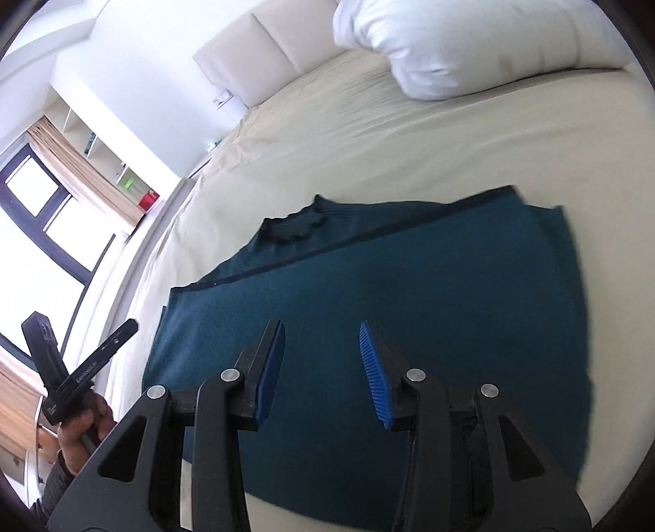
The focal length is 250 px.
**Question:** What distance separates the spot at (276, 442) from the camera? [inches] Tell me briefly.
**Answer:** 6 inches or so.

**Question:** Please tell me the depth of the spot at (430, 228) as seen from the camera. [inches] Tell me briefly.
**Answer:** About 7 inches from the camera.

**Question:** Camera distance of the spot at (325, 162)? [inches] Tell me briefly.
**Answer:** Looks like 14 inches.

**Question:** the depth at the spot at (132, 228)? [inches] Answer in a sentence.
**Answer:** That's 70 inches.

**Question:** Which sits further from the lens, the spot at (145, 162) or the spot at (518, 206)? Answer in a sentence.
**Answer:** It's the spot at (145, 162).

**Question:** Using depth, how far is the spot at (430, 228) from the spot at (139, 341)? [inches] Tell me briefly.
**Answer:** Roughly 20 inches.

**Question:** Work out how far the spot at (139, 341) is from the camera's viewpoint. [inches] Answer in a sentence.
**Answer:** It's roughly 15 inches from the lens.

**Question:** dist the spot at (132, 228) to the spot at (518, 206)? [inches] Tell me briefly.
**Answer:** Somewhere around 97 inches.

